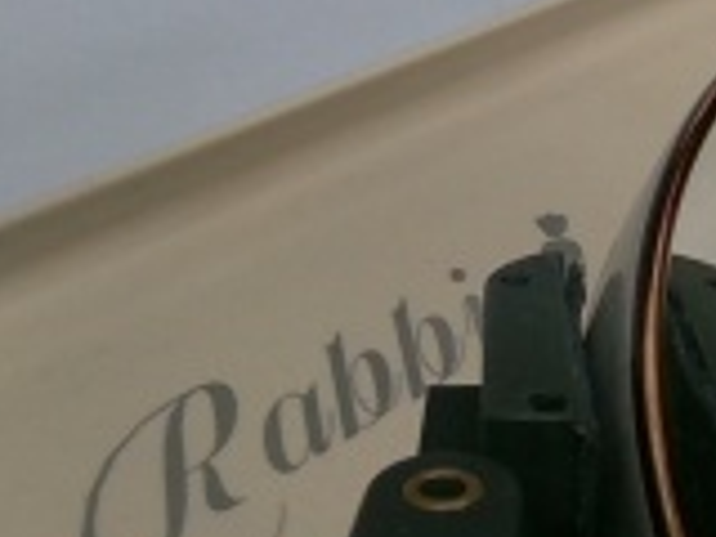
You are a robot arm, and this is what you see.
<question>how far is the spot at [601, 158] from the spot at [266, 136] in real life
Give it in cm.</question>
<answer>I get 6.7 centimetres.</answer>
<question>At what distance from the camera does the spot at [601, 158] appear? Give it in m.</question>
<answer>I'd say 0.193 metres.</answer>
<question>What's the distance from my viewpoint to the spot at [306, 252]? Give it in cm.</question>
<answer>It's 17.4 centimetres away.</answer>
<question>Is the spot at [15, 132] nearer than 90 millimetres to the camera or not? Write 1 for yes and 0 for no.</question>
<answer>0</answer>
